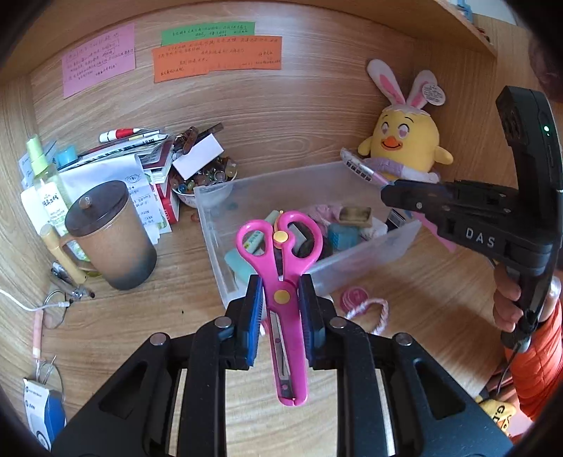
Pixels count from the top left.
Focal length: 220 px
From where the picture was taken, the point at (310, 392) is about 6.1 inches away.
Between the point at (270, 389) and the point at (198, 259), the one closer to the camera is the point at (270, 389).
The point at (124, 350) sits 6.4 inches from the camera.
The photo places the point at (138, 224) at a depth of 8.4 inches.
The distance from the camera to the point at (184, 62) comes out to 9.3 inches.
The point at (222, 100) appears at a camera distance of 11.9 inches.
